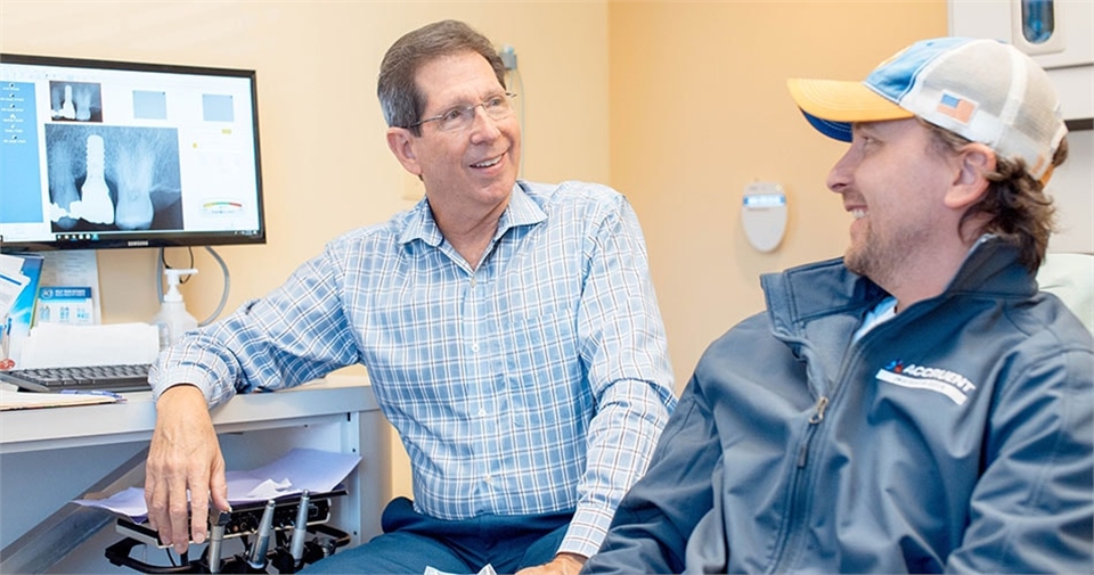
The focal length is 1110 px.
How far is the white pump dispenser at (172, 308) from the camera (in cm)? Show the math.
Edges: (165, 269), (164, 348)
True size: about 14.9 cm
Apparent size = sqrt((165 - 164)^2 + (348 - 269)^2) = 79 px
Depth = focal length * true size / apparent size = 1110 * 14.9 / 79 = 209.4 cm
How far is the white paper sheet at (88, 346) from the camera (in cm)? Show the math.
Edges: (21, 346), (159, 345)
True size: about 23.0 cm
Apparent size = sqrt((159 - 21)^2 + (346 - 345)^2) = 138 px
Depth = focal length * true size / apparent size = 1110 * 23.0 / 138 = 185.0 cm
